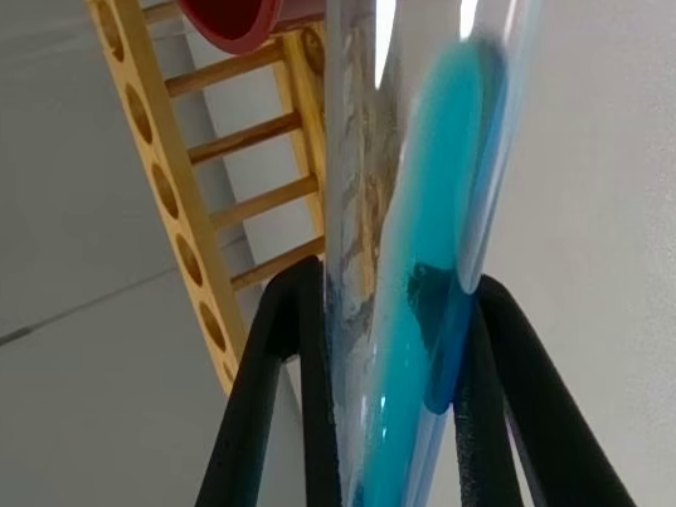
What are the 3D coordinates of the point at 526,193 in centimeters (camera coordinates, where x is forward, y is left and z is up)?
(26.6, -6.0, 1.9)

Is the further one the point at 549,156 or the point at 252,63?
the point at 252,63

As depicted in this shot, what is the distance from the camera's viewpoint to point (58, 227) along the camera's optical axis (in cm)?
51.5

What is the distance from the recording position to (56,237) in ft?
1.690

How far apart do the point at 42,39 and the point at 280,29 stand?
0.363 metres

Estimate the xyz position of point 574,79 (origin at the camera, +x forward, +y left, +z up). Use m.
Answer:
(0.230, -0.065, 0.047)

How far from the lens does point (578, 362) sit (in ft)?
0.907

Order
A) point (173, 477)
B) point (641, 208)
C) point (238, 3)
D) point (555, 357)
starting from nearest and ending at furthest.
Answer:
point (238, 3) < point (641, 208) < point (555, 357) < point (173, 477)

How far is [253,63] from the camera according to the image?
14.04 inches

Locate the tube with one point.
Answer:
(417,249)

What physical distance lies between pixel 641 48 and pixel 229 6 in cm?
10.1

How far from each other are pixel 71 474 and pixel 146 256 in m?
0.165

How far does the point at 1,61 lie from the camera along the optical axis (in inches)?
18.70

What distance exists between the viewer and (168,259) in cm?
55.3

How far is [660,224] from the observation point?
0.220 meters

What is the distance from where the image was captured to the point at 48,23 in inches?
18.89

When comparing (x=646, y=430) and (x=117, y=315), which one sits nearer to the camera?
(x=646, y=430)

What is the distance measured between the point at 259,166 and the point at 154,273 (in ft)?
0.412
